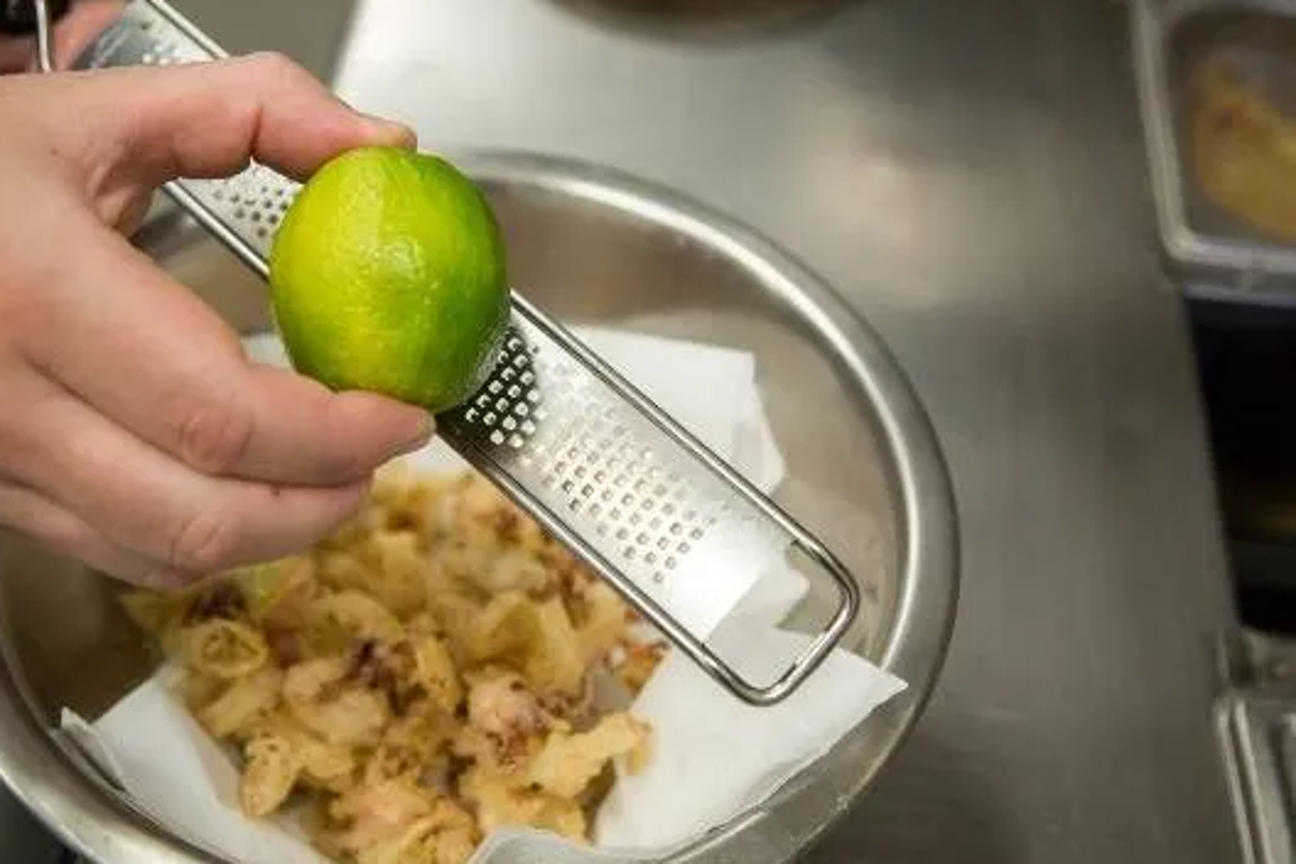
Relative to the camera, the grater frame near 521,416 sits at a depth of 54.9 cm.
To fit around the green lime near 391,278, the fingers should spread 5.4 cm.
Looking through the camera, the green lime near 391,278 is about 49.6 cm away.
